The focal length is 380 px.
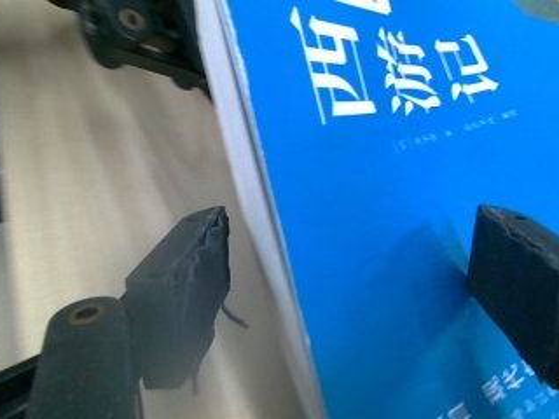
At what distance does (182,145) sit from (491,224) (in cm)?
12.9

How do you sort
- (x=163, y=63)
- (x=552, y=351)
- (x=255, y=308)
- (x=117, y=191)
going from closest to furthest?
(x=552, y=351)
(x=163, y=63)
(x=255, y=308)
(x=117, y=191)

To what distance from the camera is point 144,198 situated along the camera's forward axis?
15.7 centimetres

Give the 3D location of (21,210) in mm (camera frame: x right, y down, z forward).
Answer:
(-98, 0, 155)

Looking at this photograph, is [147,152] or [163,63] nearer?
[163,63]

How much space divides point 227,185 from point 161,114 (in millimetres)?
49

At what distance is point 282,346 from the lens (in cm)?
13.1

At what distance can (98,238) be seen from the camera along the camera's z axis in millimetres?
149

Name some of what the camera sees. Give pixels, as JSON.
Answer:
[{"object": "cover", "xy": [472, 131]}]

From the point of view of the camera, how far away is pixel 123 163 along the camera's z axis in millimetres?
165

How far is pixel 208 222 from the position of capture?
8.5cm

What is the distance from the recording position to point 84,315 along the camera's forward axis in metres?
0.06

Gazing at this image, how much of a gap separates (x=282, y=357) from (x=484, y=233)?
7.8cm

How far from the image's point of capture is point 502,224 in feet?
0.26

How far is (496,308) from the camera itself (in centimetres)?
8.2

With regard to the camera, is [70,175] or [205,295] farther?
[70,175]

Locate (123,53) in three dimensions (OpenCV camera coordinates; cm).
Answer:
(-4.3, -4.4, 11.0)

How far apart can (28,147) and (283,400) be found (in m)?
0.14
